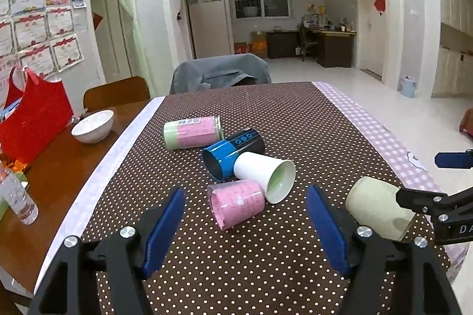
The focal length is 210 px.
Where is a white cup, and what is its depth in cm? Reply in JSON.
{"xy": [266, 177], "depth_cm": 30.4}
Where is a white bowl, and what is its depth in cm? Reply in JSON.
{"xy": [86, 135], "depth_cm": 51.9}
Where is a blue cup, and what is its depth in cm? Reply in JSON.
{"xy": [220, 156], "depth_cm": 35.5}
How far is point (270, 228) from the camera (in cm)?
29.0
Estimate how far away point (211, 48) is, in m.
3.632
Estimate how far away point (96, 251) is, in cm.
6.5
